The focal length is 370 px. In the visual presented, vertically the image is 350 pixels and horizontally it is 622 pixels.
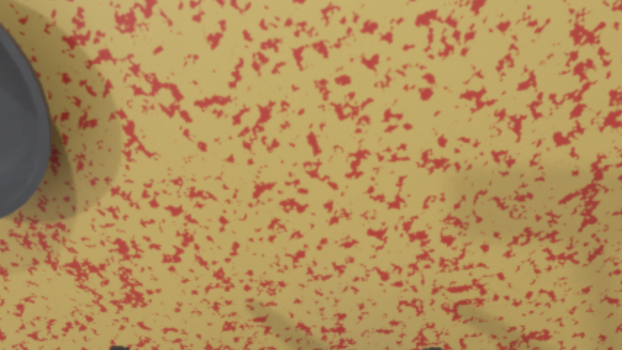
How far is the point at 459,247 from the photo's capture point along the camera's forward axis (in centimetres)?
16.7

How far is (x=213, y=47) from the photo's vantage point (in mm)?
127

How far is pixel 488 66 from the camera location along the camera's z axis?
135mm

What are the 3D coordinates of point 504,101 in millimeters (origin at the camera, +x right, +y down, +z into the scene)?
(70, -27, 141)

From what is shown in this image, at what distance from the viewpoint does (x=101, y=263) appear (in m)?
0.16

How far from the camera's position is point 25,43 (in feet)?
0.40

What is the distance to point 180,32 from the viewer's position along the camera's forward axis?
12.4 centimetres

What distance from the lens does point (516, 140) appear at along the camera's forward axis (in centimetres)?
14.7

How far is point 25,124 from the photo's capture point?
0.13 metres

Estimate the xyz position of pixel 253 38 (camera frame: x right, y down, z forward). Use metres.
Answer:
(-0.021, -0.047, 0.126)

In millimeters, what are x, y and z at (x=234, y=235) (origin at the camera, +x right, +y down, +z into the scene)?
(-34, 27, 158)

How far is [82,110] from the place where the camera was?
5.22 inches
